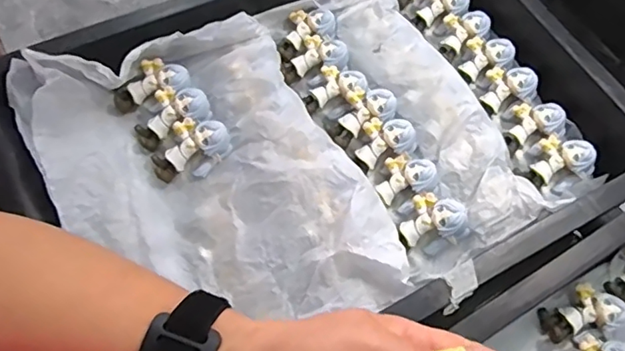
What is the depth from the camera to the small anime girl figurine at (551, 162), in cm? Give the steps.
Edge pixels: (517, 168), (596, 151)
True size across the view ≈ 6.6 cm
Size in pixels = sqrt((596 - 517)^2 + (168 - 151)^2) = 81 px
Focal length ≈ 530 px
Distance = focal length * true size / size in pixels = 530 * 6.6 / 81 = 43.2 cm
